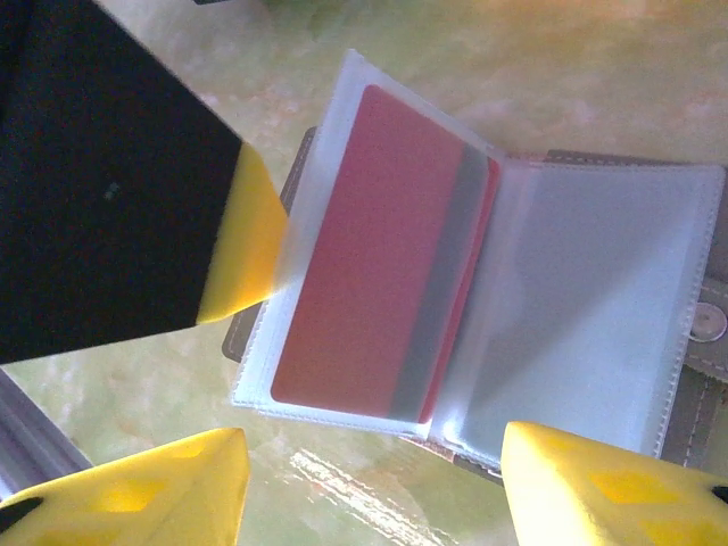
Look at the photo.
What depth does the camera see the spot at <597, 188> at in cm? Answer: around 13.0 centimetres
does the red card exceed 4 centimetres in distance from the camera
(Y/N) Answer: Y
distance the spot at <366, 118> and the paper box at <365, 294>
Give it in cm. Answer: not found
